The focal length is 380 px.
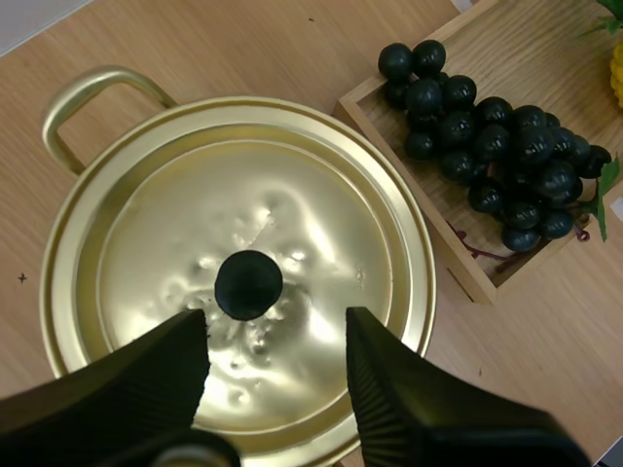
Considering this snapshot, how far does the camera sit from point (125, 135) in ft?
0.528

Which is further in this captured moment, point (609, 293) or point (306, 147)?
point (609, 293)

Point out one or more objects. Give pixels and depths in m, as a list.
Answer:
- lid [293,195]: 0.174 m
- black knob [248,284]: 0.144 m

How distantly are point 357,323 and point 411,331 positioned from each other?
80 millimetres

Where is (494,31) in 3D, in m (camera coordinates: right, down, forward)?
(0.123, -0.141, 0.263)

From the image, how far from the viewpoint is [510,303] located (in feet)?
0.859

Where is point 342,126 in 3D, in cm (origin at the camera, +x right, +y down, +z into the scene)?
(1.1, -4.9, 17.6)

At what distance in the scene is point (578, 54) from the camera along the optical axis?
0.271 m

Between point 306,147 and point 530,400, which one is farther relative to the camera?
point 530,400

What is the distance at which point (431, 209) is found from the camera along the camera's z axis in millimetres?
234

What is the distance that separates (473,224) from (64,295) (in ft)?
0.764

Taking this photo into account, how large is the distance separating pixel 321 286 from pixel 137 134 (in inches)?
4.10

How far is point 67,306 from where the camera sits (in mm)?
157

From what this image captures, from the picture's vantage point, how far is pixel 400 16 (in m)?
0.266

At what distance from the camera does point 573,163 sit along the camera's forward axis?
0.223 meters

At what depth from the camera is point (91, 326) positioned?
6.36 inches

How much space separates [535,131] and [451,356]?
15.0cm

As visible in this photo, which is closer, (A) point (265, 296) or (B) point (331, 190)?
(A) point (265, 296)
